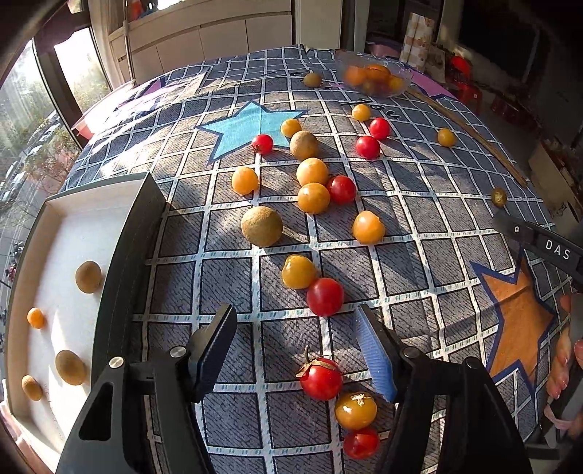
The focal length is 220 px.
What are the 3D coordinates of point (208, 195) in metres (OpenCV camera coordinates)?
(-0.070, -0.044, 0.172)

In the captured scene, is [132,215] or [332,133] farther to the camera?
[332,133]

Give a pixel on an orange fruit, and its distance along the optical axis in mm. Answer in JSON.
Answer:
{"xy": [355, 409], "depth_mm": 87}

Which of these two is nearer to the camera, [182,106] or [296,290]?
[296,290]

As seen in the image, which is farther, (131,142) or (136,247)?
(131,142)

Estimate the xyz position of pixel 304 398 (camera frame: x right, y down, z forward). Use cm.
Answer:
(0.6, 8.3, 10.5)

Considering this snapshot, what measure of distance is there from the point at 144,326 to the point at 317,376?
0.379ft

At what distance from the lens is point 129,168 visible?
201 millimetres

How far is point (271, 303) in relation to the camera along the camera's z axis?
13.2cm

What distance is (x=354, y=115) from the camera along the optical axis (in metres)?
0.222

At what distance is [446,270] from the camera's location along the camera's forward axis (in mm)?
138

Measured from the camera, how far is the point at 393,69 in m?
0.258

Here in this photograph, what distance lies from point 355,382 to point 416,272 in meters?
0.083

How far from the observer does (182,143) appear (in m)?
0.212

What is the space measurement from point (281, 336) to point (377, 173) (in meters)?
0.155

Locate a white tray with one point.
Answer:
[55, 233]

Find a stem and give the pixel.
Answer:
(306,352)

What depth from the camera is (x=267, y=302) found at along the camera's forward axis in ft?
0.432

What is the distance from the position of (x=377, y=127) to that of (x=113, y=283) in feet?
0.860

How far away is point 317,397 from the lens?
9.5 centimetres
